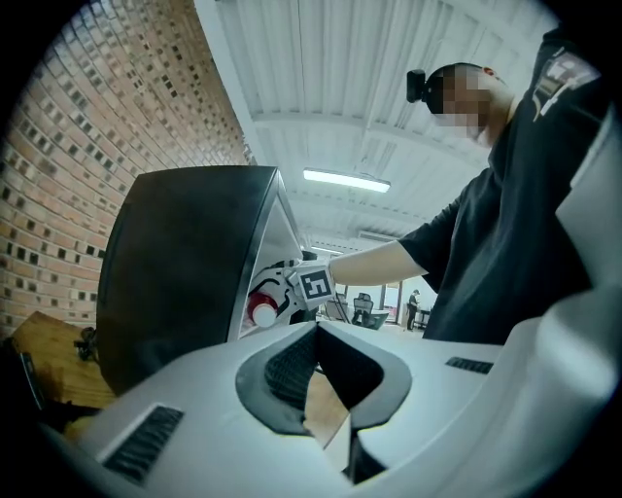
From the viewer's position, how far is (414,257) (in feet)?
1.006

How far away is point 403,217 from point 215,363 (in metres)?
4.079

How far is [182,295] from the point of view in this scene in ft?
0.363

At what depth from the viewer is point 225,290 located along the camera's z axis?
11.5cm

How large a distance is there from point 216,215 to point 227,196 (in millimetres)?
25

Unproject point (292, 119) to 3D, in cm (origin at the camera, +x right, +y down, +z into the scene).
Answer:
(-28.4, -181.0, 164.6)

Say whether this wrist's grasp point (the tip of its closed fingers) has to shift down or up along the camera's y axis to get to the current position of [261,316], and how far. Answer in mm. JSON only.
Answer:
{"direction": "down", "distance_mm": 88}

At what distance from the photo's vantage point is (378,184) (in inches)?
81.06

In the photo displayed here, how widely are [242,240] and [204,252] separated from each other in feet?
0.138

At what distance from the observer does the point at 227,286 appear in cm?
11.6

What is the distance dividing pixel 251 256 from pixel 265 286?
8.32 inches

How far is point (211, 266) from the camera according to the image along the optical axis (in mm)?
120

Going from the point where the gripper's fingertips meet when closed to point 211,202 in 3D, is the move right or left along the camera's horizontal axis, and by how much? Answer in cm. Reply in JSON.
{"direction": "left", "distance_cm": 12.2}

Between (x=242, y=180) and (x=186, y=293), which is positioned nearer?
(x=186, y=293)

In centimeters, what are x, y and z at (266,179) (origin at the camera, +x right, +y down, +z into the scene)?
(-5.1, -7.7, 15.0)

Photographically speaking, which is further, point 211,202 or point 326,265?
point 326,265

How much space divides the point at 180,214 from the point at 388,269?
0.403m

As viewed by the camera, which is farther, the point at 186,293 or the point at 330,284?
the point at 330,284

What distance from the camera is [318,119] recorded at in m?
1.633

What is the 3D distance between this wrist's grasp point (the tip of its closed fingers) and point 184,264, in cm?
14.3

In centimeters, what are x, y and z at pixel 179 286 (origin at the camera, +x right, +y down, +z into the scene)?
(-13.1, 3.7, 11.3)

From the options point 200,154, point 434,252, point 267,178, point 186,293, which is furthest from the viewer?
point 200,154

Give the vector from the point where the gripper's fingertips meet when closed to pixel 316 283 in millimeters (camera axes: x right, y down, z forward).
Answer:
(0, 19, 187)

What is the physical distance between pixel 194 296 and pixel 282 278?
21.5cm

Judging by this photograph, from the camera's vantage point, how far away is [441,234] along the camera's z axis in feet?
0.909

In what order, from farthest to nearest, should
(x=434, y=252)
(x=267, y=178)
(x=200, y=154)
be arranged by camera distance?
(x=200, y=154) → (x=434, y=252) → (x=267, y=178)

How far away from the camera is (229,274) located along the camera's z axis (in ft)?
0.390
